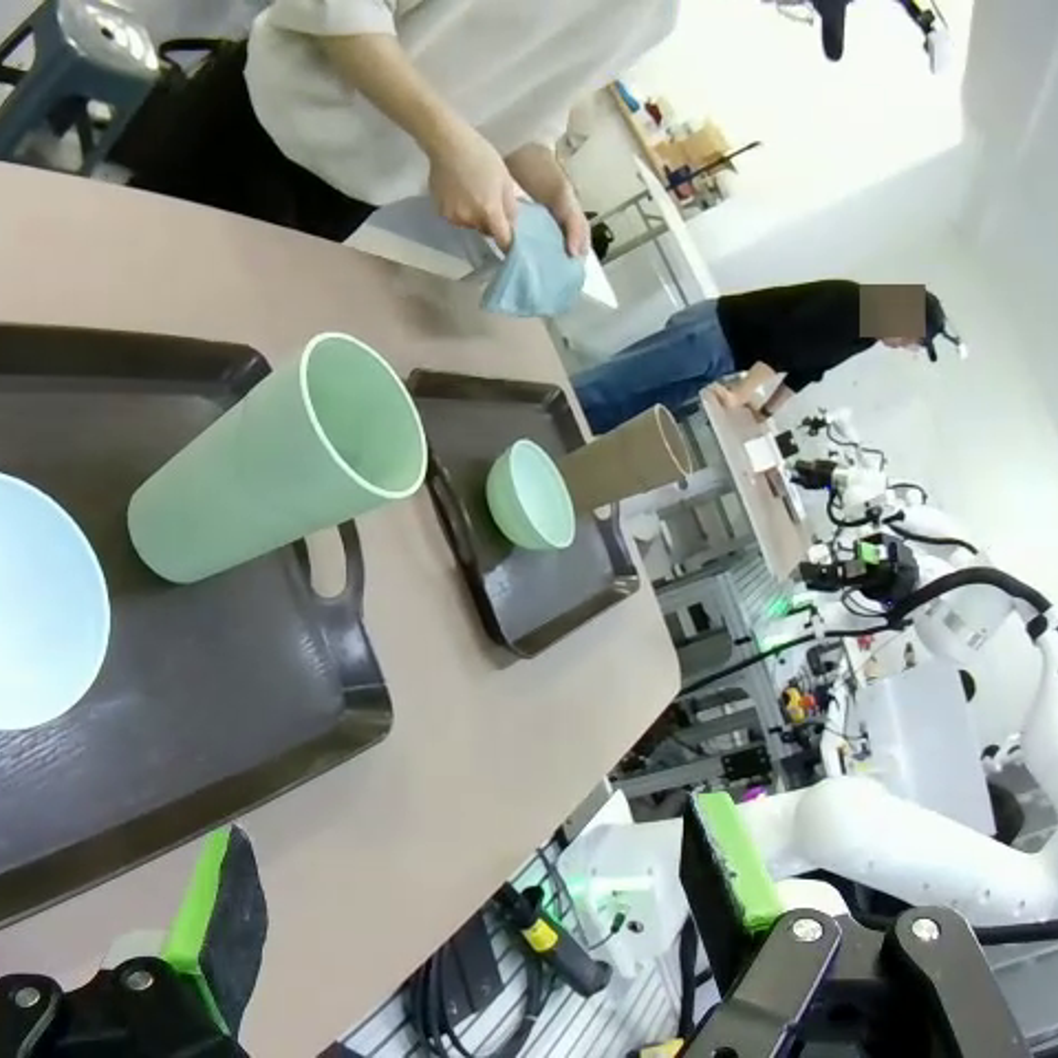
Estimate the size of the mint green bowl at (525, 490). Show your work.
True size ≈ 10.6 cm
Opposite edges: (505, 452), (552, 547)
Size in pixels = √((552 - 505)² + (547 - 452)²) = 106 px
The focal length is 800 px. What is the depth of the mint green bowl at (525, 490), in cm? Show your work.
Depth = focal length × true size / size in pixels = 800 × 10.6 / 106 = 80.0 cm
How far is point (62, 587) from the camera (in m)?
0.350
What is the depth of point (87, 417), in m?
0.453
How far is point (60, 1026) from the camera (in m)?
0.082
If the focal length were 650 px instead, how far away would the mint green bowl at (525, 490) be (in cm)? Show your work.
Depth = focal length × true size / size in pixels = 650 × 10.6 / 106 = 65.0 cm
